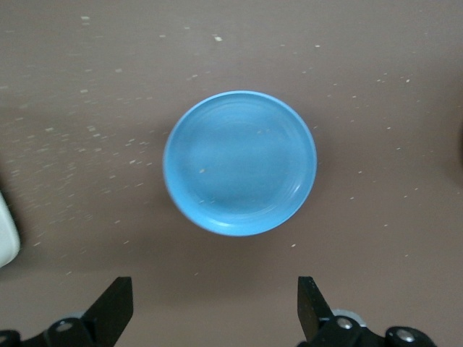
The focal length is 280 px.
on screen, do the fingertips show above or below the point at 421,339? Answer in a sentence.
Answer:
In the 2D image, the fingertips are above the point at 421,339.
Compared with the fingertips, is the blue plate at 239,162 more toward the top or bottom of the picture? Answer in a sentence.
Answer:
The blue plate at 239,162 is nearer the top of the picture than the fingertips.
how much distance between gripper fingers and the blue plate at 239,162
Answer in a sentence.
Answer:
The gap between the jaw tips and the blue plate at 239,162 is about 23.3 centimetres.
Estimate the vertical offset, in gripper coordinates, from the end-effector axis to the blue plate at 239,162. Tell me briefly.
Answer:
It's 6.2 centimetres up.
